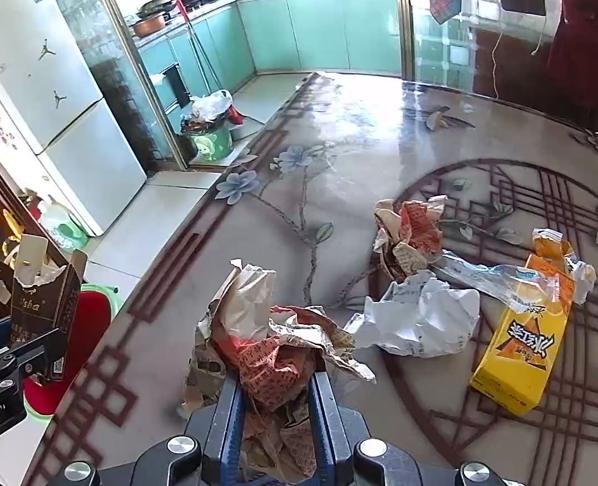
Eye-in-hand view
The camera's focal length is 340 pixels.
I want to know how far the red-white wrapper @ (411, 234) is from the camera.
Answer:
29.4 centimetres
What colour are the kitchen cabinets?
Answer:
Turquoise green
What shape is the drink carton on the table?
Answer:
It is a rectangular box.
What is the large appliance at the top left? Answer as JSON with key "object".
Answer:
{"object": "refrigerator"}
